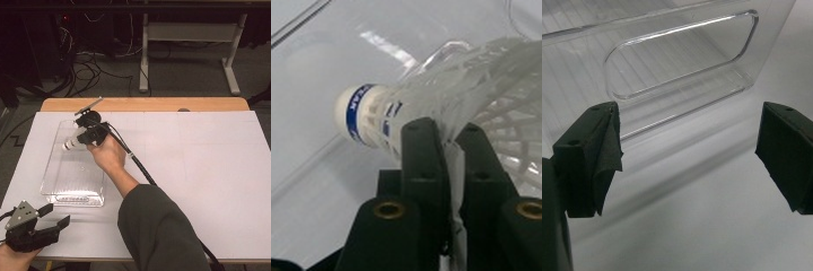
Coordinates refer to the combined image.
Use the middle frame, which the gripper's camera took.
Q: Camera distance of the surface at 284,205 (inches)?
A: 7.6in
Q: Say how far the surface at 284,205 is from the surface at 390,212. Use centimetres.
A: 13.4cm
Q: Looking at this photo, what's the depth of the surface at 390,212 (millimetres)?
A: 74mm
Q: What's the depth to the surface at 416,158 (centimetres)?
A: 8.9cm
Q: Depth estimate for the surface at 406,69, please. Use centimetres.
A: 21.7cm
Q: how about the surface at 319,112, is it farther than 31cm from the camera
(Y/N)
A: N
